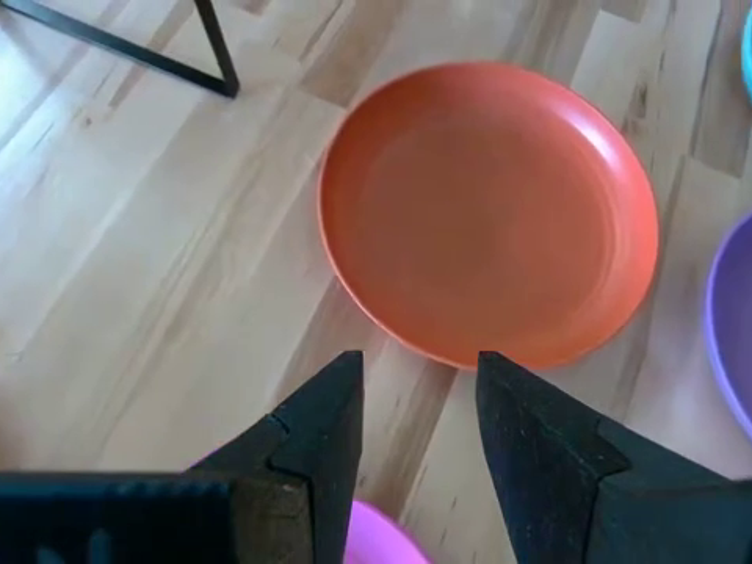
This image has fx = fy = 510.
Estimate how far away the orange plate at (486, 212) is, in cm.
30.0
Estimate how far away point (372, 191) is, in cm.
31.1
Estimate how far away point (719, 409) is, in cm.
29.3
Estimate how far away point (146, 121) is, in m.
0.330
